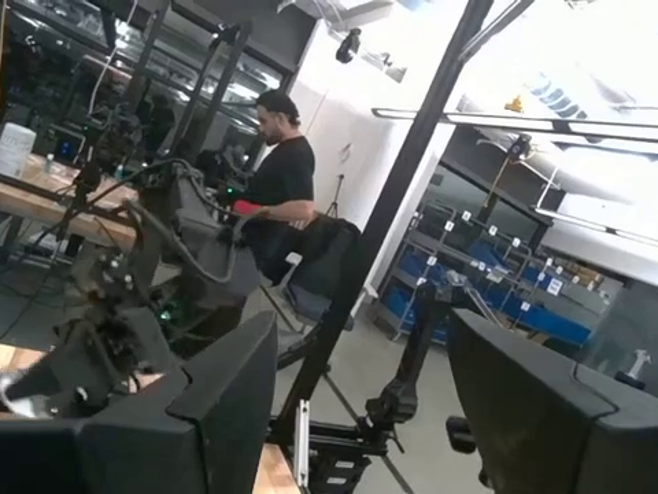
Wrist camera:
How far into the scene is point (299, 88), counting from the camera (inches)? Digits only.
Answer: 184.6
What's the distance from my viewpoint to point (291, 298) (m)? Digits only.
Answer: 3.155
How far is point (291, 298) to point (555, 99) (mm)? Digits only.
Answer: 2481
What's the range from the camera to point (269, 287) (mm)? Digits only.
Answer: 4555
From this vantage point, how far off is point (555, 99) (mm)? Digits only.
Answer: 3352
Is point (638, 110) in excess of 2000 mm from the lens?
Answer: Yep
